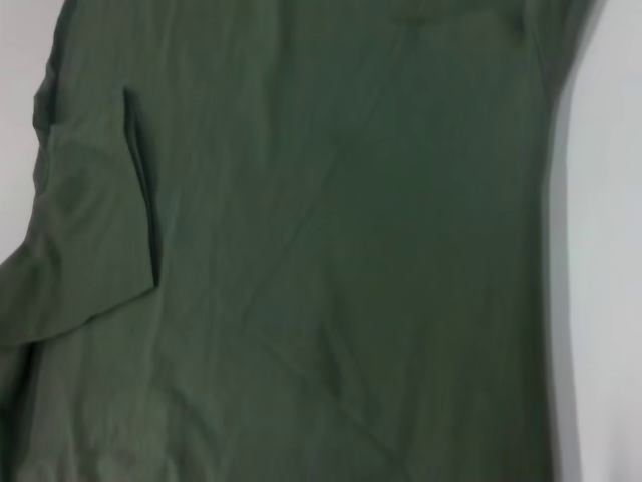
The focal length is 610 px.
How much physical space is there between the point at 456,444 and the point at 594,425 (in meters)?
0.05

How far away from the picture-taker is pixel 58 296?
451 millimetres

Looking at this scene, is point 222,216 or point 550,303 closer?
point 550,303

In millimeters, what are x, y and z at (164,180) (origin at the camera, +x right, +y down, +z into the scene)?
(-112, -43, 417)

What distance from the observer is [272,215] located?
0.34 m

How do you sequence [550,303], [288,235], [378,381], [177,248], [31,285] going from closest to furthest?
[550,303]
[378,381]
[288,235]
[177,248]
[31,285]

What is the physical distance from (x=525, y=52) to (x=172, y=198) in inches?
9.50

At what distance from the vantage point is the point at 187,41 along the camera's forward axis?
44.9 centimetres

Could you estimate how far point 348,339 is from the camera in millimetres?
284

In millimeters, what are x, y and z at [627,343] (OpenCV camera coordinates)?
(105, 35, 215)

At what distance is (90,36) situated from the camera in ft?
1.81

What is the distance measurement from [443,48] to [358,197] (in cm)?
8.3

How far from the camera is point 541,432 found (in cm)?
22.8

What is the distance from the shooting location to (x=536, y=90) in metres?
0.26

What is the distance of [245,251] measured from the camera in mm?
347

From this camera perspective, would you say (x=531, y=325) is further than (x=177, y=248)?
No

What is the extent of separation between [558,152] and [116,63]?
389mm

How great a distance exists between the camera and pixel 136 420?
36.4 centimetres

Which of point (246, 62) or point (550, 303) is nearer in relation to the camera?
point (550, 303)

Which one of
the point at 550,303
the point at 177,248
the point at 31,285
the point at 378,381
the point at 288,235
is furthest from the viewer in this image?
the point at 31,285

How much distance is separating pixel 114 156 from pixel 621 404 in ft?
1.23

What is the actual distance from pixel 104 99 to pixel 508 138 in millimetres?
359

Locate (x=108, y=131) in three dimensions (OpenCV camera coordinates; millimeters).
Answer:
(-164, -84, 461)
